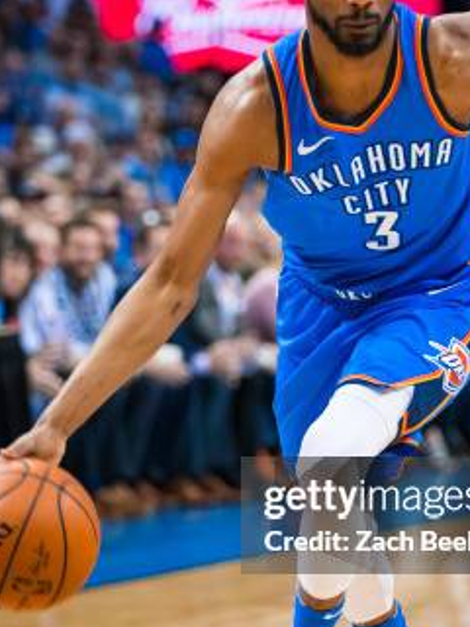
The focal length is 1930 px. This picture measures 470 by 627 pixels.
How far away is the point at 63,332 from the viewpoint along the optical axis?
9.71 meters

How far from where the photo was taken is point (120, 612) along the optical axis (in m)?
7.20

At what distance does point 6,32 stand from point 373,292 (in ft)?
32.9

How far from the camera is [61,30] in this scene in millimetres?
14492

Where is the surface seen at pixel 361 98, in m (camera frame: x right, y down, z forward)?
(0.29, -0.49, 4.40)

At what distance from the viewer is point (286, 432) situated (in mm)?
4728

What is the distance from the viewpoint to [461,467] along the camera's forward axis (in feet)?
36.6

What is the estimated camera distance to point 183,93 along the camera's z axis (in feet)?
50.2

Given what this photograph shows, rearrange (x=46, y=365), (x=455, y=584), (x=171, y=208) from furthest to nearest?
1. (x=171, y=208)
2. (x=46, y=365)
3. (x=455, y=584)

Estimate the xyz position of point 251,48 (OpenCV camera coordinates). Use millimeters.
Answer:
(140, -2225, 16191)

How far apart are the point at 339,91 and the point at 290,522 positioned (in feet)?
16.1

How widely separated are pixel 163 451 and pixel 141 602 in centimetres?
282

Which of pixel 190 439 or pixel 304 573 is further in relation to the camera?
pixel 190 439

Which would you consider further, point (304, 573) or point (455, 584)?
point (455, 584)

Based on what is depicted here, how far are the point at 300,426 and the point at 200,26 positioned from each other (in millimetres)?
11830

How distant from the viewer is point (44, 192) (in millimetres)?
11141

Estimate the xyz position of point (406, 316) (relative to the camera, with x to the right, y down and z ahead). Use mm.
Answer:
(399, 7, 4491)

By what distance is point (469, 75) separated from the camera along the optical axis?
14.6ft

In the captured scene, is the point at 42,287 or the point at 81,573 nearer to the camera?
the point at 81,573

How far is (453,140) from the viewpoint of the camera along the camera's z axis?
4.47m

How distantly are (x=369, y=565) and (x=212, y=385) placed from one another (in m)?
5.81

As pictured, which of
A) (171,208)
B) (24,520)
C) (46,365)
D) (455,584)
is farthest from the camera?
(171,208)

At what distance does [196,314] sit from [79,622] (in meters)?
3.52
